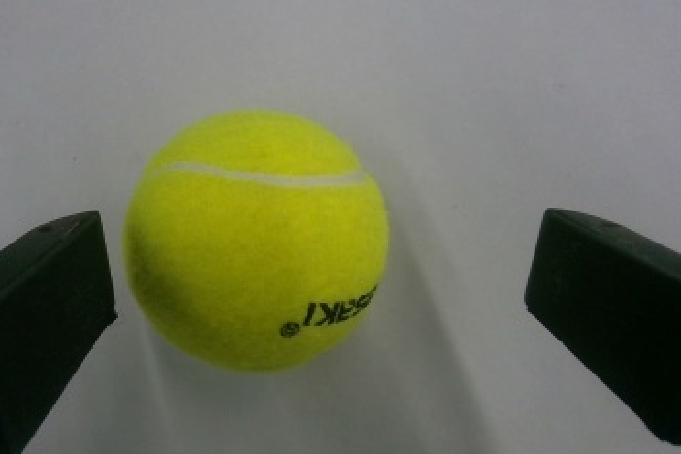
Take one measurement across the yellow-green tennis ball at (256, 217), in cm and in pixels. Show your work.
Real size ≈ 5.9 cm
Opposite edges: (256, 111), (256, 369)
Size in the image = 369 - 111 = 258 px
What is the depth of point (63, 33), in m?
0.174
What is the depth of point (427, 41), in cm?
16.7
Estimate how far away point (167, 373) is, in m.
0.137
